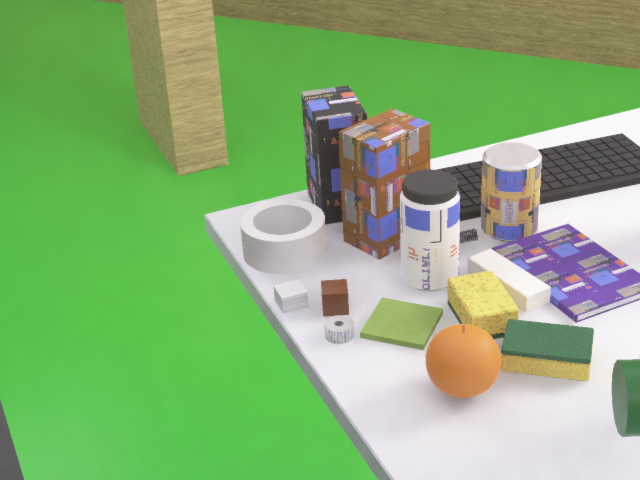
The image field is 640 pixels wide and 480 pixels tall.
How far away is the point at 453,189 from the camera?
1327 mm

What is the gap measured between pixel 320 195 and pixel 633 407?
2.154 feet

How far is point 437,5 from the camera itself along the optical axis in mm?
4533

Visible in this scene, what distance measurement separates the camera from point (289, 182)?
3656 mm

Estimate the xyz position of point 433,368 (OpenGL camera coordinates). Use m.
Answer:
(0.117, -0.133, -1.186)

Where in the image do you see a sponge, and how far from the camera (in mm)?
(481, 302), 1298 mm

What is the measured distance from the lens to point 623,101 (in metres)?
4.057

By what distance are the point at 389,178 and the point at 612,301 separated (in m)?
0.304

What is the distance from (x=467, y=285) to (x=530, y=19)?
10.665 ft

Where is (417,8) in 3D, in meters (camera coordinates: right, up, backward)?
(0.389, 0.924, -4.578)

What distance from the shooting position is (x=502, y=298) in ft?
4.273

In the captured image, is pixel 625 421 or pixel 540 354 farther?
pixel 540 354

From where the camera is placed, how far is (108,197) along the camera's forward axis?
11.907 feet

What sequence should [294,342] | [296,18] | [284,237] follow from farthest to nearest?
1. [296,18]
2. [284,237]
3. [294,342]

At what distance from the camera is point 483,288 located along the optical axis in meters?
1.322

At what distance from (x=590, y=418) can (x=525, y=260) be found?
0.292 meters

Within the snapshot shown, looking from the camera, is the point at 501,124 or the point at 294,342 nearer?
the point at 294,342

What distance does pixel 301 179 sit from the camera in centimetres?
367.0
